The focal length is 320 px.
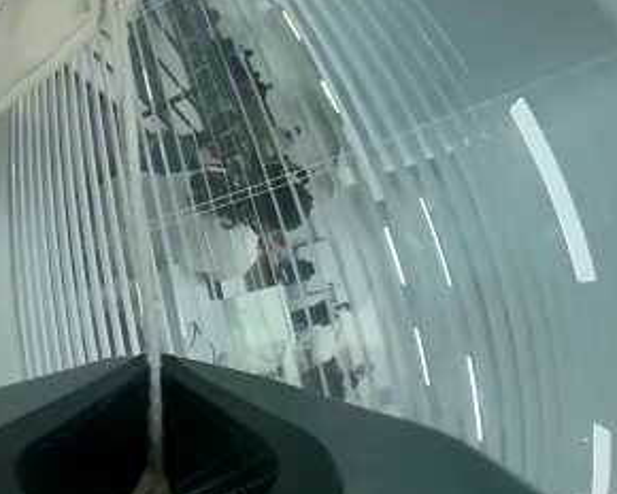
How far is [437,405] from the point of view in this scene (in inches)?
13.60

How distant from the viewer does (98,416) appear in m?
0.063

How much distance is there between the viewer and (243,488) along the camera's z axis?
7.9cm

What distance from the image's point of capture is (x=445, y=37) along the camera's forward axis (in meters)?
0.359

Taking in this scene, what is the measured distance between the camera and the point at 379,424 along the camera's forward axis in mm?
85

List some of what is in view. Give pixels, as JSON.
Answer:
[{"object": "bag", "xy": [3, 56]}]

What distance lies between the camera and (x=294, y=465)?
0.074m

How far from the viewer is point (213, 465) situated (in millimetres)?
80
